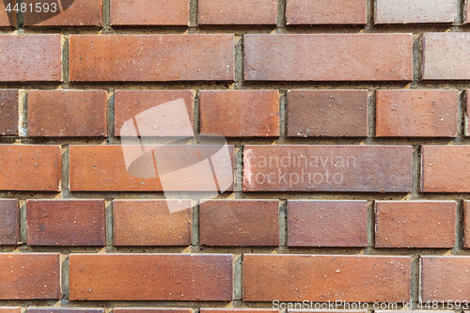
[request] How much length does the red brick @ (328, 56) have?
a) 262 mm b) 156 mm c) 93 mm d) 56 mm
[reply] a
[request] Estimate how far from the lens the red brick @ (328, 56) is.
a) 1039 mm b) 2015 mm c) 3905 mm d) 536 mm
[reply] d
